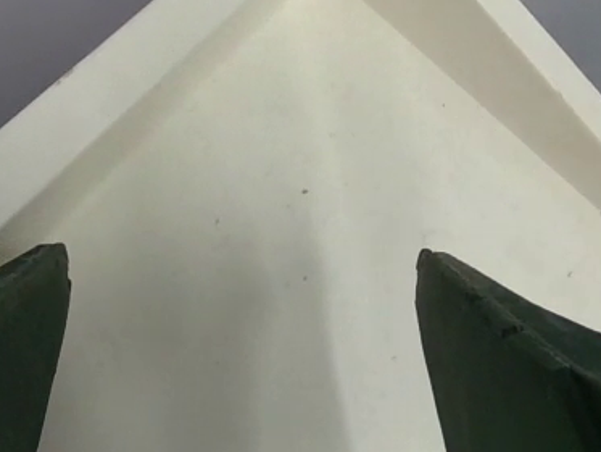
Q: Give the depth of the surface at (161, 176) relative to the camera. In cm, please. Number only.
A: 17.5
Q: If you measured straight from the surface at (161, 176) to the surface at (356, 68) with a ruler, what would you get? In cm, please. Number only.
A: 7.2
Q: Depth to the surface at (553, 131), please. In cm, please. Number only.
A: 22.2
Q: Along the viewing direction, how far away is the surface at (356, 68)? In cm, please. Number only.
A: 21.0
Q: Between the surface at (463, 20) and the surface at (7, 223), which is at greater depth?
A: surface at (463, 20)
